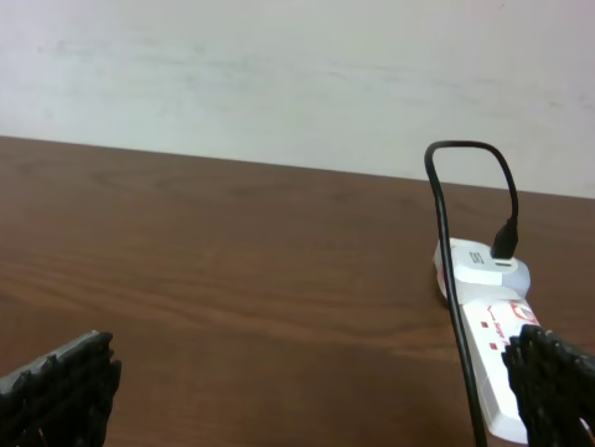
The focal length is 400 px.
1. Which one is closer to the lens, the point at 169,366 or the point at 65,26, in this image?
Looks like the point at 169,366.
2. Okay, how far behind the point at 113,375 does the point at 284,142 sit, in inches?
Roughly 20.0 inches.
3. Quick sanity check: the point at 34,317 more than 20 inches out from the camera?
No
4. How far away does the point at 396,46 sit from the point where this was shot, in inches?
Approximately 20.5 inches.
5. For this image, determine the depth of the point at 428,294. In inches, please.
Approximately 14.5 inches.
